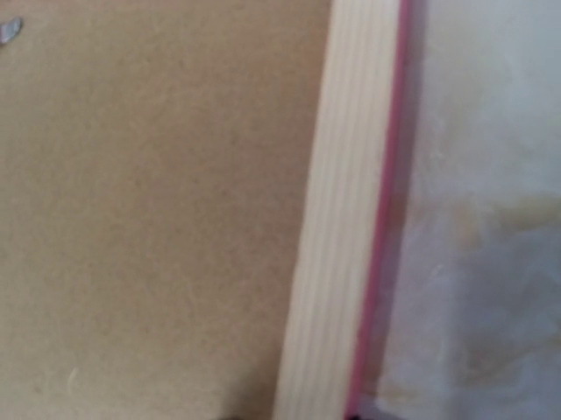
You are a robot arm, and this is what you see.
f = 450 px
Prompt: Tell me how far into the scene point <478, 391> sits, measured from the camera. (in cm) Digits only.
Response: 8.7

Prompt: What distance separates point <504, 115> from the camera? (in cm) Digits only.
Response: 8.9

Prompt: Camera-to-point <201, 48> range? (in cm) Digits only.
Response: 10.6

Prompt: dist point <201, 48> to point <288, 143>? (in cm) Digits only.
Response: 3.4

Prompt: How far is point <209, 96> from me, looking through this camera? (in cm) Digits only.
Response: 10.4

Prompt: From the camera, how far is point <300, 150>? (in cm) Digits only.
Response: 9.6

